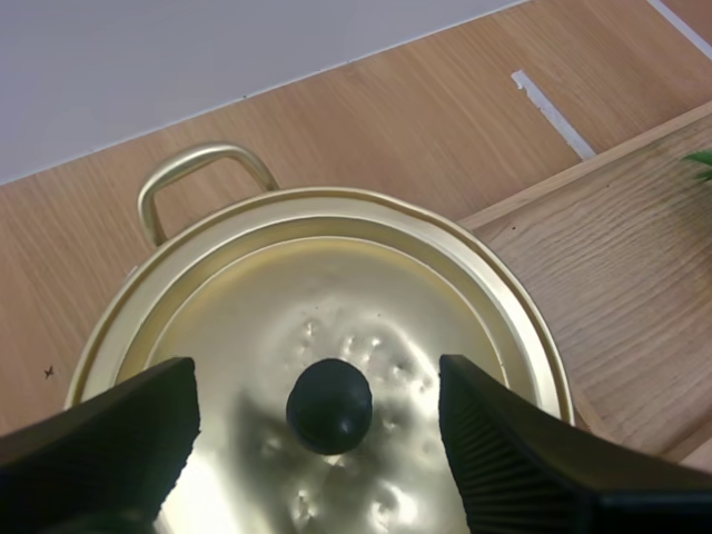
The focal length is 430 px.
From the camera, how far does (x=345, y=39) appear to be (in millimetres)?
288

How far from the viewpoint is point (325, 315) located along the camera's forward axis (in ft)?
0.518

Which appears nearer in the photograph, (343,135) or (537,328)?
(537,328)

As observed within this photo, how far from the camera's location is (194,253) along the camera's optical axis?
0.160m

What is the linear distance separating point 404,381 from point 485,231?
0.417ft

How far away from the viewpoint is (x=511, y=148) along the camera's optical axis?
0.289m

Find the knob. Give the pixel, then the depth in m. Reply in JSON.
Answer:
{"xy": [328, 405], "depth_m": 0.122}

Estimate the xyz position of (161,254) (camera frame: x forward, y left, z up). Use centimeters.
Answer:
(15.8, 7.4, 0.4)

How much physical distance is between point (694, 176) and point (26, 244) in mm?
409

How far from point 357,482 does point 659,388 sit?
0.599 ft

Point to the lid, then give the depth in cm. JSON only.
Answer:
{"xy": [378, 295], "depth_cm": 16.4}

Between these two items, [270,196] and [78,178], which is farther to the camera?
[78,178]

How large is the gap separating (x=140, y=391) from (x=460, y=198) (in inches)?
8.70

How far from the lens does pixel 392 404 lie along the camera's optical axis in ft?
0.479

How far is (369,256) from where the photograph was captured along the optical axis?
0.562 ft

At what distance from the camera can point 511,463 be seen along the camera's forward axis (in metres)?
0.071

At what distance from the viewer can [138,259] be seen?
0.236 meters

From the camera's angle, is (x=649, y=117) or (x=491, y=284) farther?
(x=649, y=117)

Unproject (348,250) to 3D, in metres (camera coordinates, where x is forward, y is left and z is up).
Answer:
(0.171, 0.006, 0.006)
